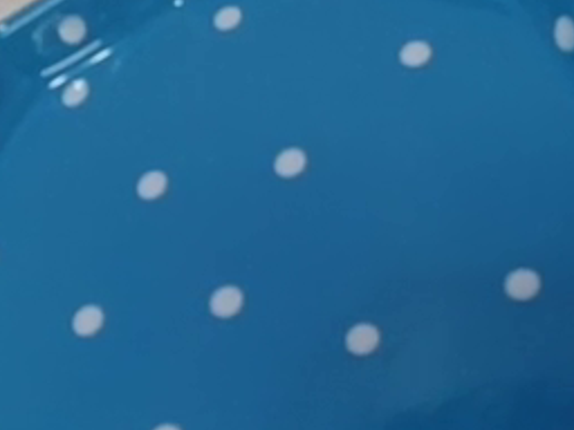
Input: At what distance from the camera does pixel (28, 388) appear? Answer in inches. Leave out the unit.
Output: 9.7
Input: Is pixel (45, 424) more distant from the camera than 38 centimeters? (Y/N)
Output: N
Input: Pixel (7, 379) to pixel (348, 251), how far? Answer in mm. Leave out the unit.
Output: 81
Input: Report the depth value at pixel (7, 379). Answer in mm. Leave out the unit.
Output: 249
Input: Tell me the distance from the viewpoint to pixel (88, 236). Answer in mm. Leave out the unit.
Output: 261
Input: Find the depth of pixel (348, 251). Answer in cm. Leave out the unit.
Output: 23.8
